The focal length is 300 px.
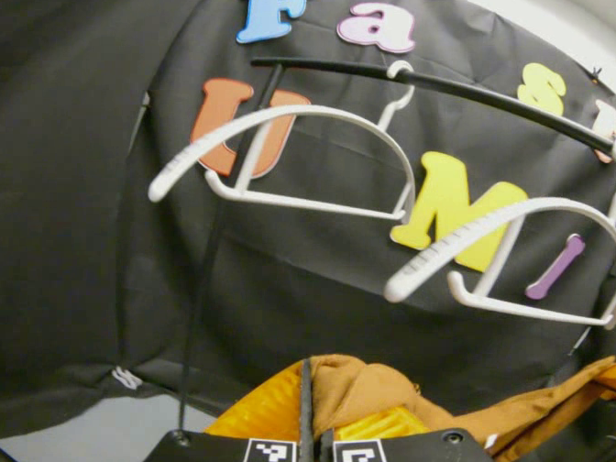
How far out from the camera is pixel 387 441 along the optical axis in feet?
0.200

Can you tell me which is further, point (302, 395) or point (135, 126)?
point (135, 126)

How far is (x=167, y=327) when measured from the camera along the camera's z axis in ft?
2.505

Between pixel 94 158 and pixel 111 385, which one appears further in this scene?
pixel 111 385

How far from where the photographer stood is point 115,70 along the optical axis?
0.471 metres

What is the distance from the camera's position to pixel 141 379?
2.514 ft

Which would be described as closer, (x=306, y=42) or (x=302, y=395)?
(x=302, y=395)

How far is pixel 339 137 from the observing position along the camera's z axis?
62.0 cm

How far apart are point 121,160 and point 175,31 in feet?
1.406

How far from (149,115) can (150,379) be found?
945 mm

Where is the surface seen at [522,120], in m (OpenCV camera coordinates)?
(0.529, -0.317, 0.526)

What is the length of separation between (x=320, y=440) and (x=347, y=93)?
2.340 feet

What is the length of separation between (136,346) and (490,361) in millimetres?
1055

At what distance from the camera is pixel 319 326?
2.198 ft

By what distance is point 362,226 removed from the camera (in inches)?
24.62

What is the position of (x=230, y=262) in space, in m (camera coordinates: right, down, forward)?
(-0.185, 0.085, 0.671)

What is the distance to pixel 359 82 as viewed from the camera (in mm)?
607

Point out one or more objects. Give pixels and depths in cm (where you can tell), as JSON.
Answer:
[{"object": "brown garment", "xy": [375, 390]}, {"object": "black rail", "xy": [495, 99], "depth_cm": 17.2}, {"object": "thin black upright pole", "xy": [211, 247], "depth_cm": 36.2}]
